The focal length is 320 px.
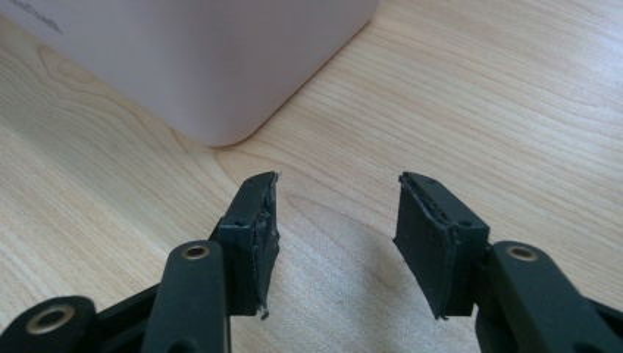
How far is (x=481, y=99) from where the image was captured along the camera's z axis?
161 mm

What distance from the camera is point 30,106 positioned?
0.154 m

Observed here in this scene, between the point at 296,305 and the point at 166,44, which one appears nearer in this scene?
the point at 166,44

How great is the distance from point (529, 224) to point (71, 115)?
0.209m

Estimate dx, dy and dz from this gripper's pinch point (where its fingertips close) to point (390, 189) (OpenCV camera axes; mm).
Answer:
(24, -1, 21)

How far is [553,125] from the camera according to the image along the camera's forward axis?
15.3 cm

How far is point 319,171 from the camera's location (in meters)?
0.138

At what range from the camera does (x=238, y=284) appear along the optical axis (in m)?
0.071

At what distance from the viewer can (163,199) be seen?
0.425 feet

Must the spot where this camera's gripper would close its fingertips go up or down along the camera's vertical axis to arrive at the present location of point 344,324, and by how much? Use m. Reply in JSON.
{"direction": "down", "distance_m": 0.043}

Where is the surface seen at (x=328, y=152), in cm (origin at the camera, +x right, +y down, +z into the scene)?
(0.8, -1.1, 14.3)

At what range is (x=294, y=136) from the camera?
0.147 meters

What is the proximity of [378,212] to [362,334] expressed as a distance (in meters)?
0.045

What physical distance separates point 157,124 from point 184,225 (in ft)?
0.182

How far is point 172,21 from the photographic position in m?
0.076

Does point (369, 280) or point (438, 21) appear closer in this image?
point (369, 280)

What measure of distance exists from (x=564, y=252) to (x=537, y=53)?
0.395ft

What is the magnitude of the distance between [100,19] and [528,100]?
0.184 m

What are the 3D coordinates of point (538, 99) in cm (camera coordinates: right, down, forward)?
(11.6, -3.9, 16.2)

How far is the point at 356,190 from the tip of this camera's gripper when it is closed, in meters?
0.023

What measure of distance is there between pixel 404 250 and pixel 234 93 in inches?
3.18

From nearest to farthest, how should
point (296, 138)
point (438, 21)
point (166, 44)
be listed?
point (166, 44)
point (296, 138)
point (438, 21)

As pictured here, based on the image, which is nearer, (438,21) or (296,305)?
(296,305)

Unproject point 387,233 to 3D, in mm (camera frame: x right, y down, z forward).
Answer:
(29, 22, 123)

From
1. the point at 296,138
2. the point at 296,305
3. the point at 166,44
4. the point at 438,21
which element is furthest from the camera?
the point at 438,21

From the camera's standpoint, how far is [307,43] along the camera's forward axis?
0.132 metres

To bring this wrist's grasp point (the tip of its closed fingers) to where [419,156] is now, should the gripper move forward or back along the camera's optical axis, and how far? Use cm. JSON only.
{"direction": "forward", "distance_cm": 3.0}
